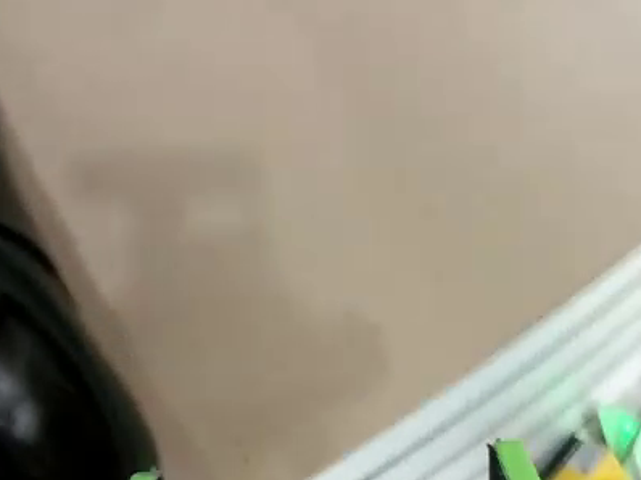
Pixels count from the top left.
estimated depth of the point at <301, 390>: 275 millimetres.
closer to camera (the point at <582, 148> vs the point at <132, 168>): The point at <132, 168>.
distance camera to the point at <231, 274>: 263 millimetres.
measured distance the point at <321, 86> to the point at <301, 390>: 147 millimetres.
the point at <277, 318> depth estimate: 271 millimetres.
lens-to-point at <321, 86> distance: 276 millimetres.
